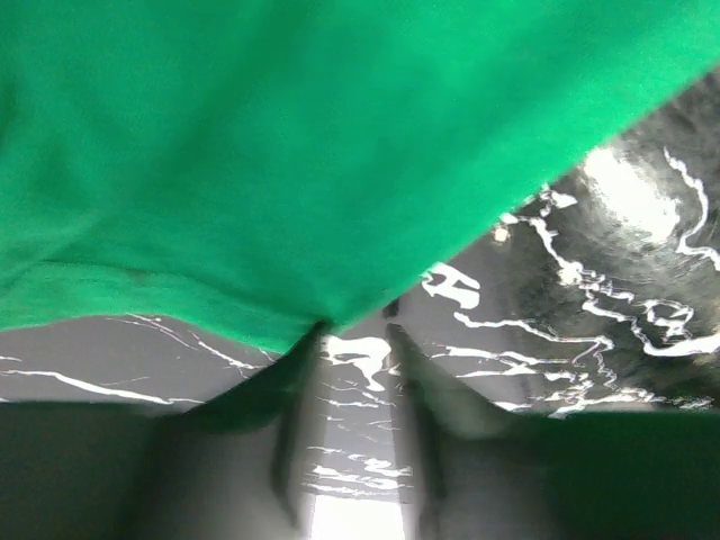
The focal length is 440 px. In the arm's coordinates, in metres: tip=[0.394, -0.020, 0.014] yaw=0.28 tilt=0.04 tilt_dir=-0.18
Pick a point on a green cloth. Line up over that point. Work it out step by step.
Green cloth: at (249, 169)
Spot straight below the gripper: (355, 321)
Error right in the picture ≈ -0.023 m
Error up in the picture ≈ 0.069 m
Picture right, in the arm's axes = (cos(yaw), sin(yaw)) = (cos(0.28), sin(0.28)) = (0.961, 0.276)
Picture up, in the arm's axes = (-sin(yaw), cos(yaw)) = (-0.276, 0.961)
Move = error right × picture right + error up × picture up = -0.023 × (0.961, 0.276) + 0.069 × (-0.276, 0.961) = (-0.041, 0.060) m
Goal = tip + move = (0.394, -0.020) + (-0.041, 0.060) = (0.353, 0.040) m
Distance to move = √((-0.041)² + 0.060²) = 0.073 m
Lined up already (within 0.02 m)? 0.073 ≥ 0.02, so no
